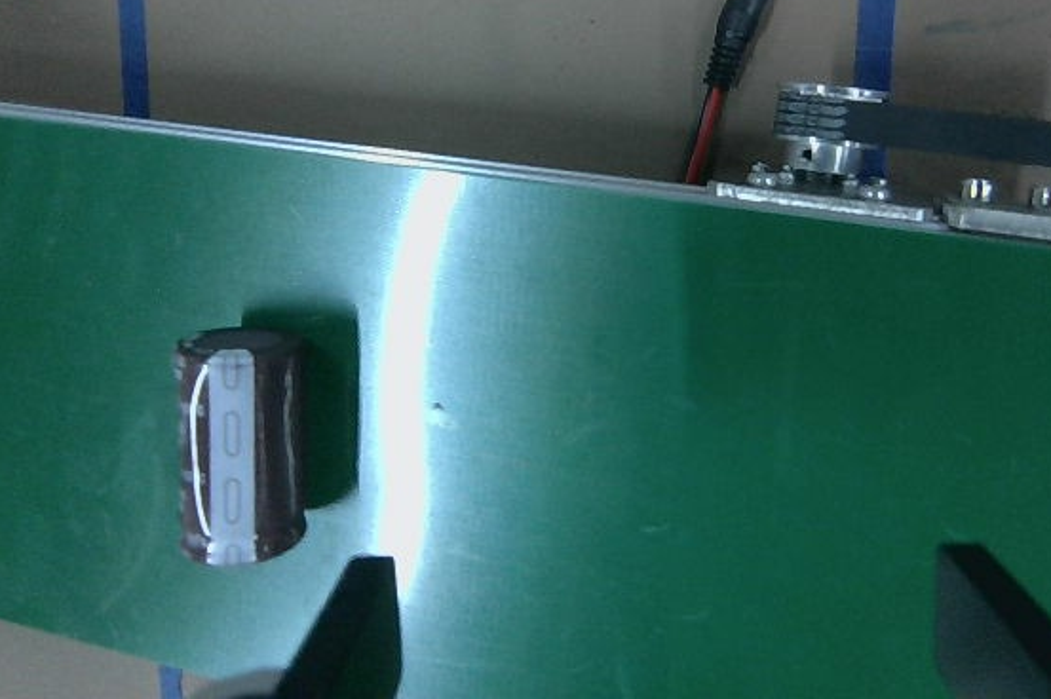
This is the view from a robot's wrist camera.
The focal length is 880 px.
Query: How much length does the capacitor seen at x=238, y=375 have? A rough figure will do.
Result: 6 cm
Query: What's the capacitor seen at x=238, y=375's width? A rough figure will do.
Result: 3 cm
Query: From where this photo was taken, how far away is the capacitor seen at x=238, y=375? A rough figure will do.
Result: 21 cm
